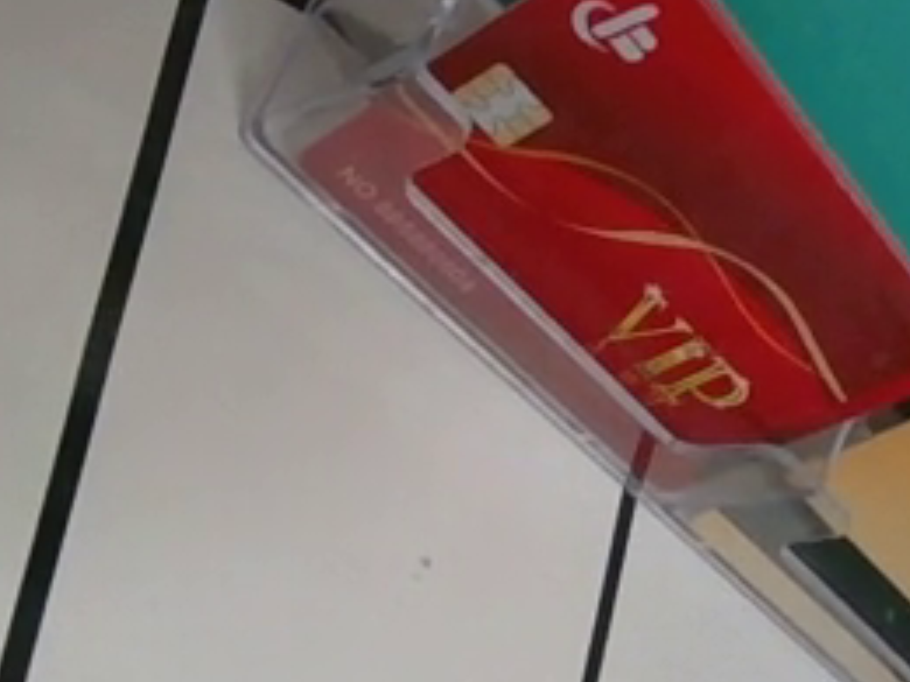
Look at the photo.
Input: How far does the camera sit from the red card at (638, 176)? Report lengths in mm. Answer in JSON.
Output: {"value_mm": 179}
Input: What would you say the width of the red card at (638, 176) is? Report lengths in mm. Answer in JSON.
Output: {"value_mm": 44}
